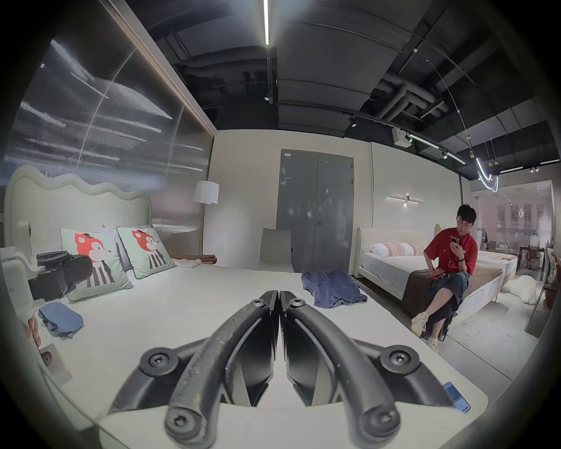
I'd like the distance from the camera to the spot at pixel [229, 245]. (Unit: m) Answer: 2.905 m.
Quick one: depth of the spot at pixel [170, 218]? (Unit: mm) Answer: 1905 mm.
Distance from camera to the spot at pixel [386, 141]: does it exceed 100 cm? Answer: Yep.
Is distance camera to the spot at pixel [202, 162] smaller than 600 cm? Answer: Yep.
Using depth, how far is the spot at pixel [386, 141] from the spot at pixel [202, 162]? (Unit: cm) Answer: 392.1 cm.
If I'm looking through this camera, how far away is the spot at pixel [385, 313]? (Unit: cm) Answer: 63.8 cm.
